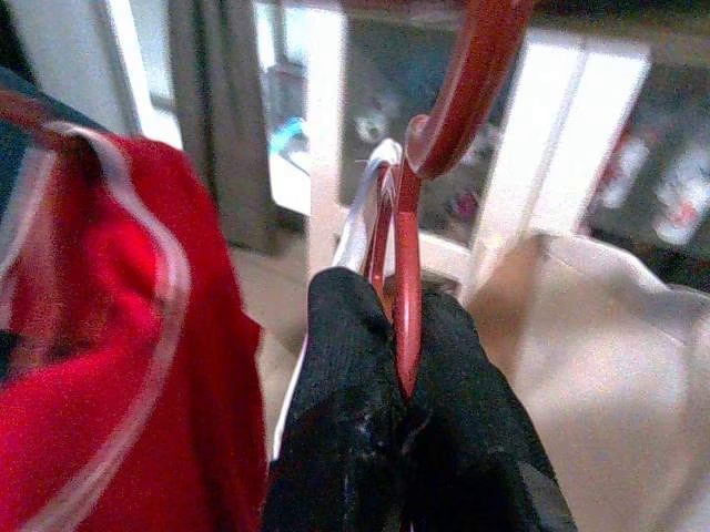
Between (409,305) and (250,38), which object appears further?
(250,38)

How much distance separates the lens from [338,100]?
0.67 m

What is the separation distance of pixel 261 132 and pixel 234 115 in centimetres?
10.2

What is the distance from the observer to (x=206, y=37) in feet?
3.08

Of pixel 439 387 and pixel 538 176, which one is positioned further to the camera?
pixel 538 176

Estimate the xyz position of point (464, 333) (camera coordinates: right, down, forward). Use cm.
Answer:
(1.8, 1.2, 7.5)

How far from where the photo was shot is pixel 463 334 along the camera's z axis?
74 millimetres

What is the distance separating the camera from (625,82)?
0.45 metres

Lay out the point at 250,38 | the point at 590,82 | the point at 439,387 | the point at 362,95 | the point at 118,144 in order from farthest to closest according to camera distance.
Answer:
the point at 250,38, the point at 362,95, the point at 590,82, the point at 118,144, the point at 439,387

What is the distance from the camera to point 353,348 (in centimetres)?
6.7

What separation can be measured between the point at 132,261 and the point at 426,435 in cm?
16.3

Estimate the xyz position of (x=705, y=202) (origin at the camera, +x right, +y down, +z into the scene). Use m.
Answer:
(0.427, -0.073, 0.545)

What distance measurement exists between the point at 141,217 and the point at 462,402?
172mm

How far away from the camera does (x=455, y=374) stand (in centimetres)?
6.5

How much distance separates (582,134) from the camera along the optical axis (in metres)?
0.50

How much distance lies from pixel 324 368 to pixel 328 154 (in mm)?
690

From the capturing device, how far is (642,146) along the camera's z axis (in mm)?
535

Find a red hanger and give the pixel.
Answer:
(407,277)
